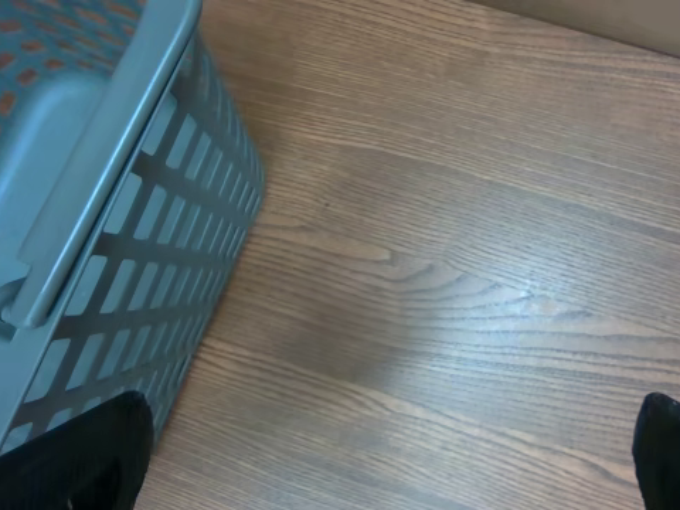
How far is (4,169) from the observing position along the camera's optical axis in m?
0.447

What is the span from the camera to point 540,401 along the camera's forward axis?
15.32 inches

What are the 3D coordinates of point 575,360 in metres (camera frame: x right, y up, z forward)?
(0.210, -0.094, 0.389)

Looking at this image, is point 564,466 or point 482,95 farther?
point 482,95

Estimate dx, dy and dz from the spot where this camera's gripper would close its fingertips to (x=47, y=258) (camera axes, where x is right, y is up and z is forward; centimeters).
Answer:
(-10.3, 3.3, 6.3)

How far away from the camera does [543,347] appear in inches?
15.50

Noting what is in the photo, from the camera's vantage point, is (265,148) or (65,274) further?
(265,148)

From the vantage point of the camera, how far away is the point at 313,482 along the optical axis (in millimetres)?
406

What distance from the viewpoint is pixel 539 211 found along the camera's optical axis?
0.408 meters

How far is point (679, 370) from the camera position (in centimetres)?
37.7

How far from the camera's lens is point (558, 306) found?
39.6cm

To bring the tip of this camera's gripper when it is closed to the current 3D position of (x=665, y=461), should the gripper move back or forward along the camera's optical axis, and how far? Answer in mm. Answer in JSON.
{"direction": "back", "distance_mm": 21}

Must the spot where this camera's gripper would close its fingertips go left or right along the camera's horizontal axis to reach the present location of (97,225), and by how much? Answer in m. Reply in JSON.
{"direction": "left", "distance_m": 0.093}

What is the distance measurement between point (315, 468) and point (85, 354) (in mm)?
248

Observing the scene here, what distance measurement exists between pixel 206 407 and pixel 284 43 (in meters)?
0.351

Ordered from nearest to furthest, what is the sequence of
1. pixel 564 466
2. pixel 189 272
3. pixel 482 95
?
pixel 189 272 < pixel 564 466 < pixel 482 95

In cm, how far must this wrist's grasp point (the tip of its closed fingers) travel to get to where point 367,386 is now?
32.5

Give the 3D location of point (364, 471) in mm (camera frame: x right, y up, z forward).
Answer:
(22, -189, 401)

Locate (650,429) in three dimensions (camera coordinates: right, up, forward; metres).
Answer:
(0.057, -0.032, 0.079)

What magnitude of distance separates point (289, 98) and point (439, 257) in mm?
209

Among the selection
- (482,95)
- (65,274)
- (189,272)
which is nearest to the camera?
(65,274)

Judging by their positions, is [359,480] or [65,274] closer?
[65,274]

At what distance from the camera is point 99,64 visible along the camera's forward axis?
1.413 feet

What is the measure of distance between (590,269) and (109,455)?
0.411 m

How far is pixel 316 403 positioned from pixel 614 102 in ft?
1.291

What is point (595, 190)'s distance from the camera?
15.88 inches

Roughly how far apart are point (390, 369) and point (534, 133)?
0.256 meters
